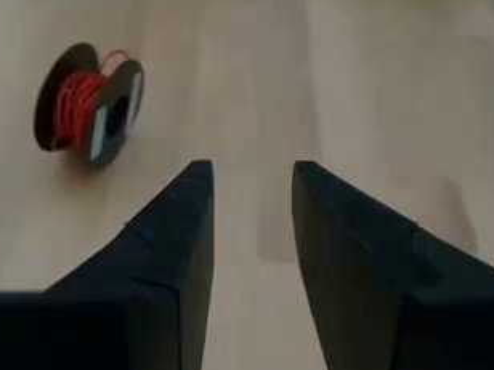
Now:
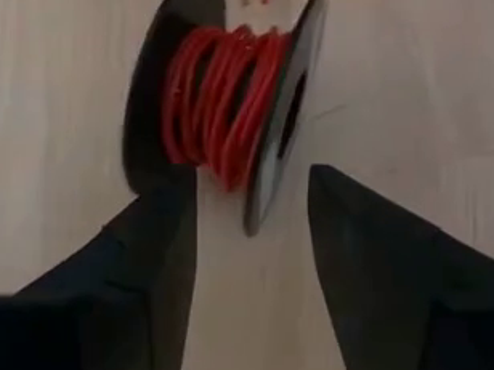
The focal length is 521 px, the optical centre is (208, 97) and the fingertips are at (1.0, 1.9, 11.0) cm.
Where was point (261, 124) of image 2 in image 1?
[96, 114]
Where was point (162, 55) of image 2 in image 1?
[58, 79]
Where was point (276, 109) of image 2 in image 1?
[102, 108]
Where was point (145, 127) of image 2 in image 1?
[44, 113]
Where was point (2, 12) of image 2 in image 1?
out of view
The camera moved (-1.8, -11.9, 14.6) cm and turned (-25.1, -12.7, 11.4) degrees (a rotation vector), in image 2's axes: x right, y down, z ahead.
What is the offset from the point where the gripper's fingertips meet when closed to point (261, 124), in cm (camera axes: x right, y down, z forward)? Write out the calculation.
Same point in image 1: (96, 114)
Lens distortion: small
With the camera's turn undone = (96, 114) rotated by (25.1, 12.7, -11.4) degrees = (192, -111)
Parallax in y = -111 − 124 = -235 px
Pixels from centre = -111 − 97 = -208 px
Depth = (focal length × move down − pixels from centre × move ahead) ÷ parallax = (521 × (-11.9) − (-208) × 14.6) ÷ (-235) = (-6199.9 − (-3036.8)) ÷ (-235) = -3163.1 ÷ (-235) = 13.5 cm
Right of the camera = (x − centre x) × depth ÷ focal length = (261 − 208) × 13.5 ÷ 521 = 1.4 cm
Down from the camera = (y − centre y) × depth ÷ focal length = (124 − 97) × 13.5 ÷ 521 = 0.7 cm
From the fingertips = (right, down, depth) − fingertips = (1.4, 0.7, 13.5) − (1.0, 1.9, 11.0) = (0.4, -1.2, 2.5) cm
Is that point where the fingertips would close? no
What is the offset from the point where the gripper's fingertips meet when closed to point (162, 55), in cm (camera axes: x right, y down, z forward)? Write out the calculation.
Same point in image 1: (58, 79)
Lens distortion: small
With the camera's turn undone = (58, 79) rotated by (25.1, 12.7, -11.4) degrees = (145, -140)
Parallax in y = -140 − 55 = -195 px
Pixels from centre = -140 − 97 = -237 px
Depth = (focal length × move down − pixels from centre × move ahead) ÷ parallax = (521 × (-11.9) − (-237) × 14.6) ÷ (-195) = (-6199.9 − (-3460.2)) ÷ (-195) = -2739.7 ÷ (-195) = 14.0 cm
Right of the camera = (x − centre x) × depth ÷ focal length = (162 − 208) × 14.0 ÷ 521 = -1.2 cm
Down from the camera = (y − centre y) × depth ÷ focal length = (55 − 97) × 14.0 ÷ 521 = -1.1 cm
From the fingertips = (right, down, depth) − fingertips = (-1.2, -1.1, 14.0) − (1.0, 1.9, 11.0) = (-2.2, -3.0, 3.0) cm
Is that point where the fingertips would close? no
